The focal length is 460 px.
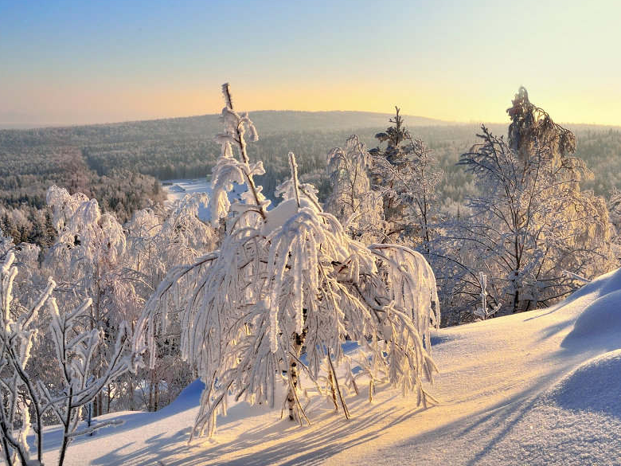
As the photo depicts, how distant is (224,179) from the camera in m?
3.93

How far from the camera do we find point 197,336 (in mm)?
3858

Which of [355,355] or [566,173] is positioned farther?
[566,173]

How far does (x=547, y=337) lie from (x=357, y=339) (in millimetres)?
1959

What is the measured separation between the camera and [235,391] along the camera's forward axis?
14.8ft

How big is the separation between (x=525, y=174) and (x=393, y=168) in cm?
510

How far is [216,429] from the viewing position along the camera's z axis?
14.9 feet

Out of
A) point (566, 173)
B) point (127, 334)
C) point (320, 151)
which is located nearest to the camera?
point (127, 334)

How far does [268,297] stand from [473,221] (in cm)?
1053

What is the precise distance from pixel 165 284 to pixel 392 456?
7.13 ft

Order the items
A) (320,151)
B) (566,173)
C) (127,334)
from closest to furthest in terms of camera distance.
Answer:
1. (127,334)
2. (566,173)
3. (320,151)

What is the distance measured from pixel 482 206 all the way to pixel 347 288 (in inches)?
366

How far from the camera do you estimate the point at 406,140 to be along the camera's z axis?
67.1ft

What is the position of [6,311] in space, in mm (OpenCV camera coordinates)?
(-1786, 469, 2528)

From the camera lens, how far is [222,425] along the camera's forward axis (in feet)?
15.3

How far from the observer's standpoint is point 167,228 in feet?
48.1

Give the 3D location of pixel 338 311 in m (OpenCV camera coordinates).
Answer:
(0.21, 0.64, 3.90)

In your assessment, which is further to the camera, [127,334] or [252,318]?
[252,318]

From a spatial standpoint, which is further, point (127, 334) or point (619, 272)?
point (619, 272)

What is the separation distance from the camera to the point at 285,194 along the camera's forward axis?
18.7ft

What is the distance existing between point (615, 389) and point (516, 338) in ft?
7.42

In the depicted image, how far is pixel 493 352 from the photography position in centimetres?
494

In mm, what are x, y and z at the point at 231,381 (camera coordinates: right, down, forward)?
(-688, 1265, 3956)
